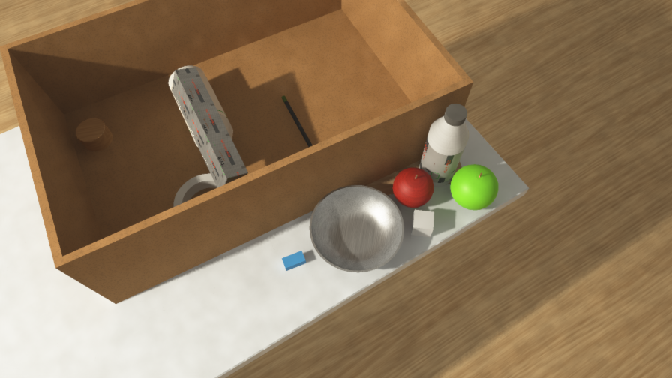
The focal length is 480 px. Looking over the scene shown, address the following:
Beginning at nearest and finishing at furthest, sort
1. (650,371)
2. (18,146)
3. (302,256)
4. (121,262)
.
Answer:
(121,262), (302,256), (18,146), (650,371)

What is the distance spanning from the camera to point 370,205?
772mm

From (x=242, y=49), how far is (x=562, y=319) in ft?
3.540

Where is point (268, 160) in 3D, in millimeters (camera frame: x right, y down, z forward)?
(-117, -50, 827)

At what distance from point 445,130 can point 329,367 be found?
2.651 ft

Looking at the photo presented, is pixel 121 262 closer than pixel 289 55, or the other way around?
pixel 121 262

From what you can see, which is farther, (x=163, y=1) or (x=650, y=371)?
(x=650, y=371)

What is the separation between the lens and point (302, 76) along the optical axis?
0.914 metres

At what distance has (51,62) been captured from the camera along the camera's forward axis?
0.783 meters

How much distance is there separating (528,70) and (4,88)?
1873 mm

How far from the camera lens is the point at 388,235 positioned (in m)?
0.749

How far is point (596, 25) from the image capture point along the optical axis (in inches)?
71.03

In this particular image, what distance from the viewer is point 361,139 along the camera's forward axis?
667 millimetres

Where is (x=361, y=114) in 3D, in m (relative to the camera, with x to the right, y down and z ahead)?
(0.046, -0.136, 0.870)

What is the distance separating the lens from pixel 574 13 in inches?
72.24

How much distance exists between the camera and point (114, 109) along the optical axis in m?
0.883

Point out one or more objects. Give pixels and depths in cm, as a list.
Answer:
- bowl (356,229): 76.4 cm
- pen (297,121): 85.5 cm
- box (207,127): 71.8 cm
- block (294,260): 73.1 cm

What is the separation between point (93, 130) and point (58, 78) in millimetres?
104
